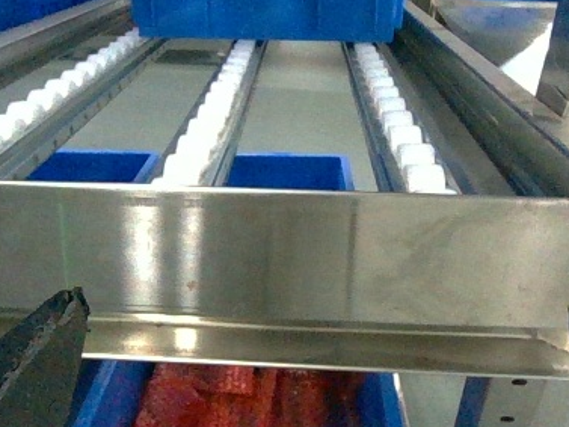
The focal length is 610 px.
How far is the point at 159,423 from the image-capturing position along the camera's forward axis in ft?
2.496

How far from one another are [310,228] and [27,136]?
267 mm

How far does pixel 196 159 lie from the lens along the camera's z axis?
1.283ft

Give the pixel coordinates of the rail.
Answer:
[233,264]

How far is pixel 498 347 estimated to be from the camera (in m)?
0.289

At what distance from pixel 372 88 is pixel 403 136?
0.136 m

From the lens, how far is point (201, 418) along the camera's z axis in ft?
2.497

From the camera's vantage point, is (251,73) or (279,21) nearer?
(251,73)

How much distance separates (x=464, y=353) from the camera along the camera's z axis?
0.288 m

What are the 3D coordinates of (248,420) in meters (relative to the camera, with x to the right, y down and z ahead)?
(-0.046, 0.256, 0.773)

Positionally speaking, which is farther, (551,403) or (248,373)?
(248,373)

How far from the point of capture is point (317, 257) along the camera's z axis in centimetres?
27.7

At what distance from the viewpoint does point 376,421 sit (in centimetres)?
72.1

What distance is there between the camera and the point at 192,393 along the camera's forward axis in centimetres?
79.5

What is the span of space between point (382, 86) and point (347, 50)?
204 mm

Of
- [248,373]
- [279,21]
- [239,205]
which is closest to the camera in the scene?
[239,205]

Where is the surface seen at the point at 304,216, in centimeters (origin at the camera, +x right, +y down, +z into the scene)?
(0.8, 0.1, 26.8)

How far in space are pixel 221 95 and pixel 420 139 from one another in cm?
17.6
